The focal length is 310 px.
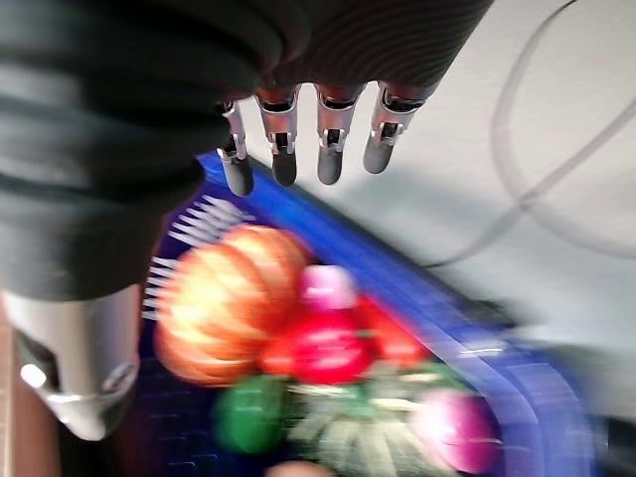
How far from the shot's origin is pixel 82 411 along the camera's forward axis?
8.1cm

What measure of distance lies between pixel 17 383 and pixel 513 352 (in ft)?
1.177

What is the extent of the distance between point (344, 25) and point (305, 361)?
1.033ft

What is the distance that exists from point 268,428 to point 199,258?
7.81 inches

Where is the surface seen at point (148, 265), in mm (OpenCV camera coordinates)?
(-34, 3, 70)

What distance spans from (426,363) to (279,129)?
27.0 cm

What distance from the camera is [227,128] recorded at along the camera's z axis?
65 mm

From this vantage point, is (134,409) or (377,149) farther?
(134,409)

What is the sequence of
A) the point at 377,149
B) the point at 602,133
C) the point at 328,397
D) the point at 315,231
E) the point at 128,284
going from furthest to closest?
the point at 602,133, the point at 328,397, the point at 315,231, the point at 377,149, the point at 128,284

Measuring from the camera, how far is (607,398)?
14.84 inches

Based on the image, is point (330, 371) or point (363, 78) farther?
point (330, 371)

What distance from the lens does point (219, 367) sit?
339mm

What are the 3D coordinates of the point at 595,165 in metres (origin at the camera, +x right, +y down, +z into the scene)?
(0.432, -0.132, 0.468)

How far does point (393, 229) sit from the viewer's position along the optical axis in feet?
2.062

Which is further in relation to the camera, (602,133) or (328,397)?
(602,133)

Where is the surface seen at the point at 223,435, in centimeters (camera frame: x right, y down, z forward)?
(-9.1, 20.4, 35.6)

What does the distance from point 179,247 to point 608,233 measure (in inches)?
22.84

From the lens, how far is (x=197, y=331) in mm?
330

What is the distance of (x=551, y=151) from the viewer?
509 millimetres

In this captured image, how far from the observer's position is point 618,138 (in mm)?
461

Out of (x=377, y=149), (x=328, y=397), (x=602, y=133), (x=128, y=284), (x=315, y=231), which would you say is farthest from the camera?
(x=602, y=133)

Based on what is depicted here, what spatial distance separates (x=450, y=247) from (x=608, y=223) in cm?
20.5

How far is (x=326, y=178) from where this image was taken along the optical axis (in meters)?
0.173
